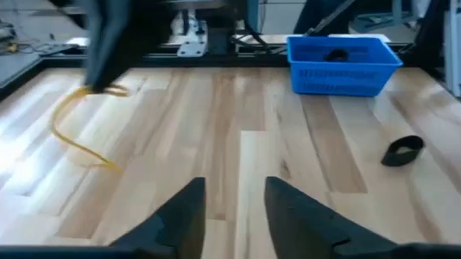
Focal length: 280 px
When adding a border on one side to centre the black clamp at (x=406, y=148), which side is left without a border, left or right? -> Left
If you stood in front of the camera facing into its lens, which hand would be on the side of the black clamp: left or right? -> Left
